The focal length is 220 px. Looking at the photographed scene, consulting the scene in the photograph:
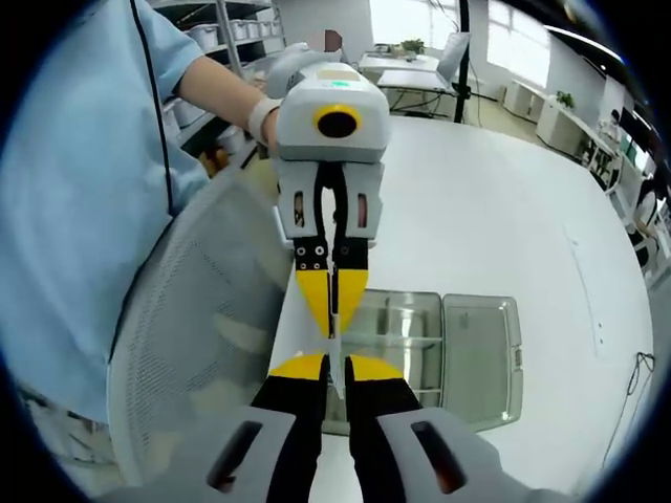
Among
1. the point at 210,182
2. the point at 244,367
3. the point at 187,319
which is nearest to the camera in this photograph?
the point at 187,319

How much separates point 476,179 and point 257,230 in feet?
1.458

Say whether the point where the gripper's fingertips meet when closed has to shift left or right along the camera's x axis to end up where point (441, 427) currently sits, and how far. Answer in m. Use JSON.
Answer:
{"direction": "right", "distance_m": 0.027}

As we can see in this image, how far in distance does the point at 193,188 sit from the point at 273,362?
237mm

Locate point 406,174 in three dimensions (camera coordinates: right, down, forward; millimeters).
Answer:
(142, -168, 414)

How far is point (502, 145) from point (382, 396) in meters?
0.764

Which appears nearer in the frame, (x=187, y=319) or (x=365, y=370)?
(x=365, y=370)

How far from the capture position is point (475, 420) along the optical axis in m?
0.154

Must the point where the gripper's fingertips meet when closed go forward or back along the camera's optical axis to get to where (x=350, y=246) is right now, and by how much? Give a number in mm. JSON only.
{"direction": "forward", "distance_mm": 20}

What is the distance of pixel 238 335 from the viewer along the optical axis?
279 millimetres

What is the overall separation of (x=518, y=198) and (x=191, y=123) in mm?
1837

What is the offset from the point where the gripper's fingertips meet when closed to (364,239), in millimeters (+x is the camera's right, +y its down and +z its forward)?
(15, -74, 22)

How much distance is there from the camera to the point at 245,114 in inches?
8.90

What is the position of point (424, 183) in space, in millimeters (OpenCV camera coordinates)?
(171, -143, 394)

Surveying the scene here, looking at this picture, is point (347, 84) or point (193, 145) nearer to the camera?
point (347, 84)

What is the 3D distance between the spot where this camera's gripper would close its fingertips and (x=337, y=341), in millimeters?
18

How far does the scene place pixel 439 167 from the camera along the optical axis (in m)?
0.423

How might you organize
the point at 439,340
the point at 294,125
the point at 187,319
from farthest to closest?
the point at 187,319
the point at 439,340
the point at 294,125

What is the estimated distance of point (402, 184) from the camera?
39.6cm

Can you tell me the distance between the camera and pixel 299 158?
14.5 cm

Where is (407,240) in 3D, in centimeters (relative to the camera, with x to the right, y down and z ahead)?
(10.8, -2.5, 32.5)

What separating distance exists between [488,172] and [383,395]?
53.9 cm

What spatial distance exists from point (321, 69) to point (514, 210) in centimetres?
43.8

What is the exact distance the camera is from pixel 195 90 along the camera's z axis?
19.8cm

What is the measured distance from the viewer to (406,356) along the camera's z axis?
233 millimetres

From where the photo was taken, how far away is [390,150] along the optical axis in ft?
1.544
